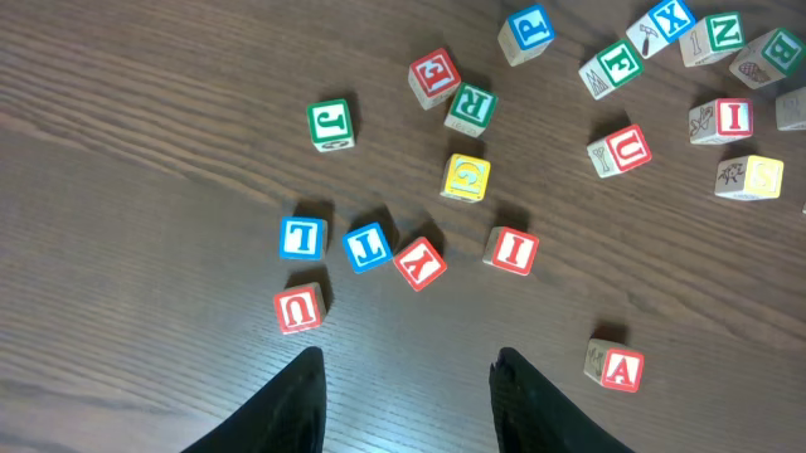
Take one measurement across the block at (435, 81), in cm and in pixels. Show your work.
Actual size ≈ 3.5 cm
Edge pixels: (423, 58), (445, 99)
Size in pixels = √((445 - 423)² + (99 - 58)²) = 47 px
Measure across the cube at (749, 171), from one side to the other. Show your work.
Actual size ≈ 3.7 cm
Edge pixels: (746, 201), (751, 154)
Size in pixels = √((751 - 746)² + (201 - 154)²) = 47 px
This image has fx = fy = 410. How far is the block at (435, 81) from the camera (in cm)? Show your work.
Depth = focal length × actual size / size in pixels = 410 × 3.5 / 47 = 30.5 cm
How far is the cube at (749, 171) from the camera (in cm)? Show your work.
Depth = focal length × actual size / size in pixels = 410 × 3.7 / 47 = 32.3 cm
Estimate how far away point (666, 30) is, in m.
0.320
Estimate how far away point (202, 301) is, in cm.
32.7
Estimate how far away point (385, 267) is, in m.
0.335
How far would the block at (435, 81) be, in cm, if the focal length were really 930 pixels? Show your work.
Depth = focal length × actual size / size in pixels = 930 × 3.5 / 47 = 69.3 cm
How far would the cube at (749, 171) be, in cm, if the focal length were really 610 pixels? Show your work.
Depth = focal length × actual size / size in pixels = 610 × 3.7 / 47 = 48.0 cm
